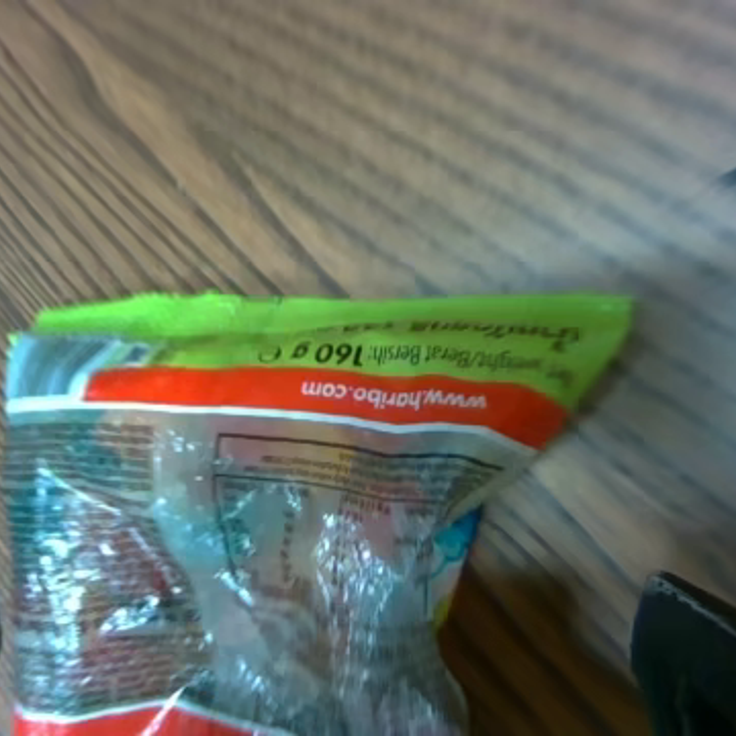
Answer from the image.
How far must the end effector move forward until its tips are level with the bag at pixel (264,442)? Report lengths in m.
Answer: 0.025
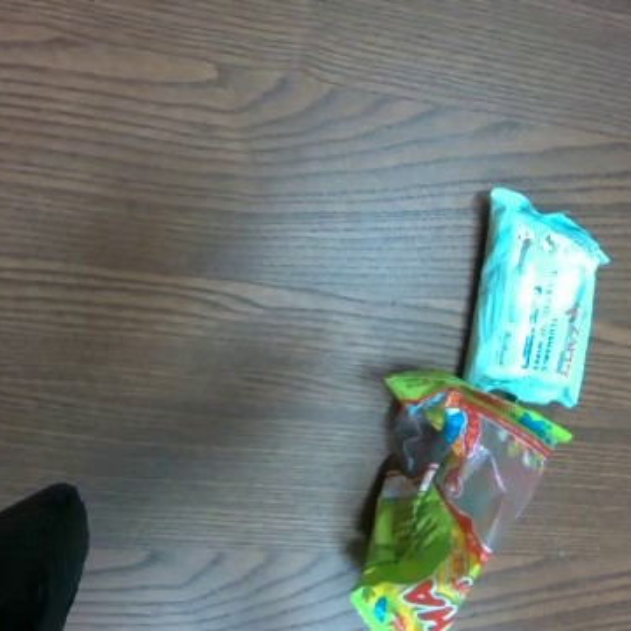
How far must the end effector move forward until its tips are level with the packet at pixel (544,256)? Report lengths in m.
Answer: 0.247
